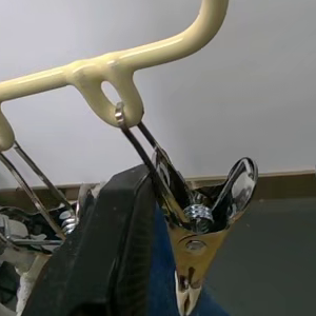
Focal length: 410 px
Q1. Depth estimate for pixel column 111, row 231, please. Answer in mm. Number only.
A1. 73

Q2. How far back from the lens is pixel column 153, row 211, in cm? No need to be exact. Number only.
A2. 10

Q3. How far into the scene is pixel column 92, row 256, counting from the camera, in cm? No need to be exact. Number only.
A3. 7

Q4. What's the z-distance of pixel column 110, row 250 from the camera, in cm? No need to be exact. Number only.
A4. 7

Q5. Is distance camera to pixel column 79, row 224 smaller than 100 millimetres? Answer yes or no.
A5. Yes

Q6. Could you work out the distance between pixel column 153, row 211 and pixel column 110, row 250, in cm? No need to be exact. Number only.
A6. 3

